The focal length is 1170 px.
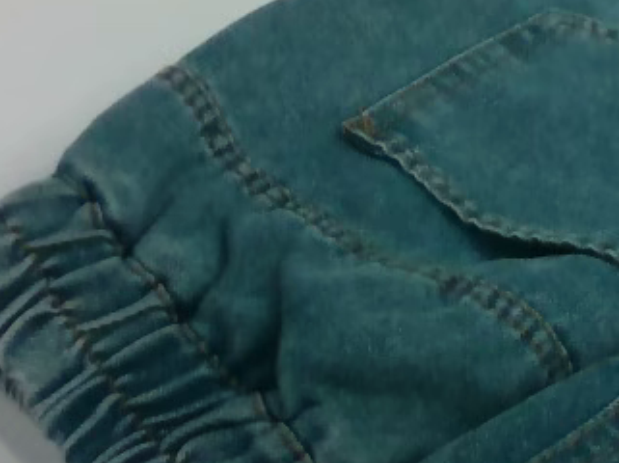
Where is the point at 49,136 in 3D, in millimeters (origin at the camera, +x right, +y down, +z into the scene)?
(-71, -26, 335)

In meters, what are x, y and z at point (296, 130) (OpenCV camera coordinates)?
(-0.004, -0.028, 0.335)

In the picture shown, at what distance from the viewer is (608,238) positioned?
0.31m

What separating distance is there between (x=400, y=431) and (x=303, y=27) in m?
0.15

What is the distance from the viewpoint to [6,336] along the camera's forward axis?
0.27 meters

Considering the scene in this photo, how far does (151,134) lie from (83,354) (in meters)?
0.07

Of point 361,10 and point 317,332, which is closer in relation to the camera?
point 317,332

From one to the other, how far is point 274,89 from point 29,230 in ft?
0.30

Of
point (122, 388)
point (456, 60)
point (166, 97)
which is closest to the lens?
point (122, 388)

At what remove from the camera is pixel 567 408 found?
266 mm

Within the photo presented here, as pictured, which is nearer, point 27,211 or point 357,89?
point 27,211

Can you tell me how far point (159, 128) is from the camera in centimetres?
31.4

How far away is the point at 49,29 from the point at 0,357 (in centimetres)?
13.7

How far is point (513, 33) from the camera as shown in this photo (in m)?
0.39

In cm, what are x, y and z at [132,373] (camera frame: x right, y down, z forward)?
(-4.0, 3.2, 26.7)

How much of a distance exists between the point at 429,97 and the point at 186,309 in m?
0.12

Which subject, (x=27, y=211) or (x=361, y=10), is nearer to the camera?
(x=27, y=211)

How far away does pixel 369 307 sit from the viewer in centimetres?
27.9

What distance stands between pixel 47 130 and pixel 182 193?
5.2 cm

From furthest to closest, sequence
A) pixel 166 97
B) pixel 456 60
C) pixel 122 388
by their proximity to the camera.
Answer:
pixel 456 60 > pixel 166 97 > pixel 122 388

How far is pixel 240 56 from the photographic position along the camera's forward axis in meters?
0.34

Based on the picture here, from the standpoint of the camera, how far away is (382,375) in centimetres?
26.7

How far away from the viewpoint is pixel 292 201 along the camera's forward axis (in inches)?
12.50
